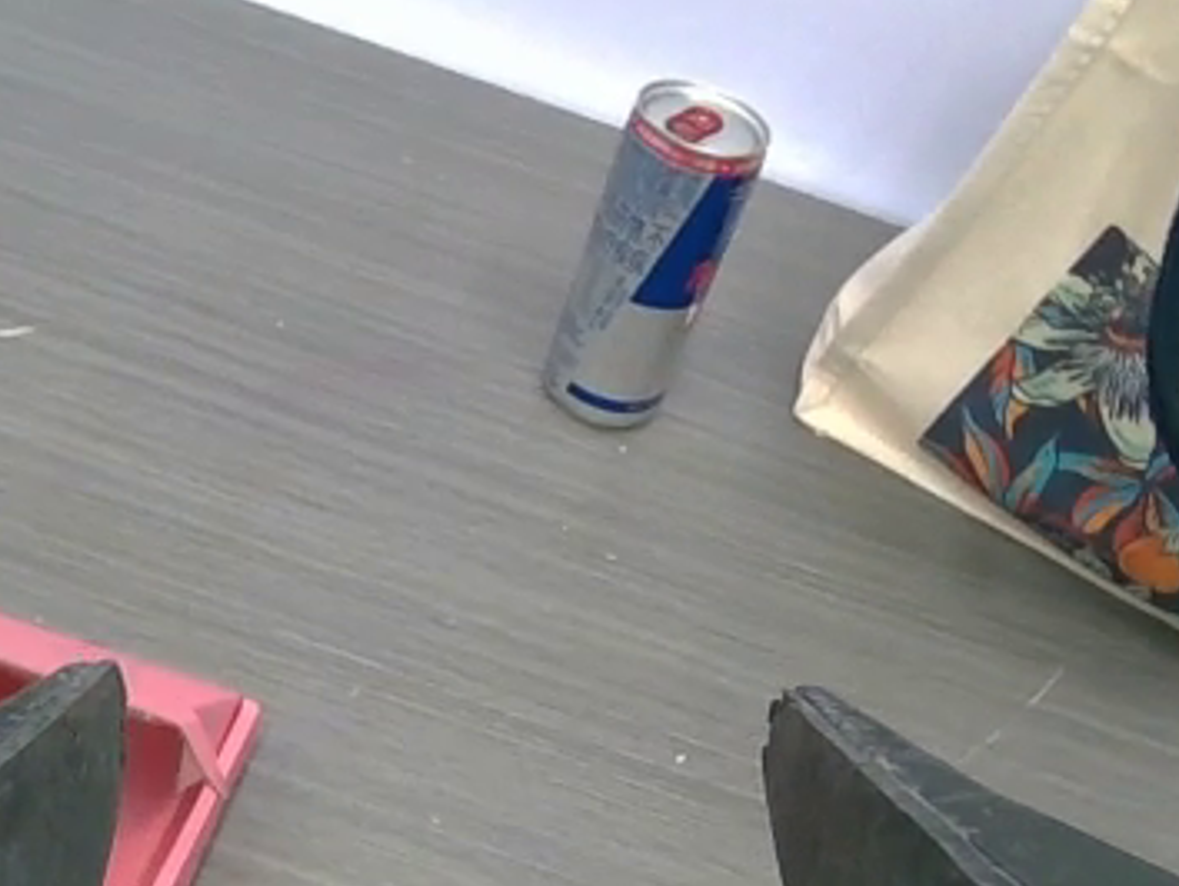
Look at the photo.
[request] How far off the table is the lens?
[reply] Approximately 35.0 cm.
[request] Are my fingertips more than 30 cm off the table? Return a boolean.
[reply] False.
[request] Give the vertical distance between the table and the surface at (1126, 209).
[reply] Approximately 15.8 cm.
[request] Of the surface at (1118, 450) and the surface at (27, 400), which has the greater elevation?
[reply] The surface at (1118, 450).
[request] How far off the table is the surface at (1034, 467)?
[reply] Approximately 5.5 cm.
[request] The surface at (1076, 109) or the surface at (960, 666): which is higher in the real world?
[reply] The surface at (1076, 109).
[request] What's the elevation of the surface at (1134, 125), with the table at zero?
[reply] Approximately 18.2 cm.
